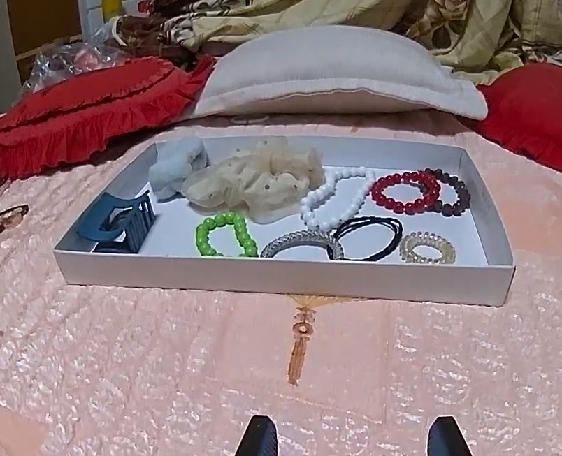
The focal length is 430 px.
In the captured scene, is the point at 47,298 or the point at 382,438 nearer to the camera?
the point at 382,438

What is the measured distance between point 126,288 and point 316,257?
144 mm

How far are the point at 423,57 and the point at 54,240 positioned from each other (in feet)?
1.613

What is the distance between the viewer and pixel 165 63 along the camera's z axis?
0.621 metres

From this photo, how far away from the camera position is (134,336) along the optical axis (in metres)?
0.266

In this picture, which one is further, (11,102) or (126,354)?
(11,102)

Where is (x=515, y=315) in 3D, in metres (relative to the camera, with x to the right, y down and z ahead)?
(0.155, 0.054, 0.252)

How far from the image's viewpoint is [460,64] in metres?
0.982

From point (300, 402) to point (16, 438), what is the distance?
0.579 ft

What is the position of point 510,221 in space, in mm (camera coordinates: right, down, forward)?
(200, -12, 343)

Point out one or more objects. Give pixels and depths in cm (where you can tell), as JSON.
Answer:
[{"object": "dark red bracelet", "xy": [450, 195]}, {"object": "white tray", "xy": [286, 278], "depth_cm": 28.2}, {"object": "red bead bracelet", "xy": [406, 193]}]

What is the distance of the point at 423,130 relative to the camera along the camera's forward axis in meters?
0.547

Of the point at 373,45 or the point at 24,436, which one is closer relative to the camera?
the point at 24,436

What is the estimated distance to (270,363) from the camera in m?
0.238

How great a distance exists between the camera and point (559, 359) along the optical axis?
215 millimetres

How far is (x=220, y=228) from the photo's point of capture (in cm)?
36.0

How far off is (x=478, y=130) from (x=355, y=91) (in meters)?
0.170

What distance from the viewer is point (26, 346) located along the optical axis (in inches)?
10.46
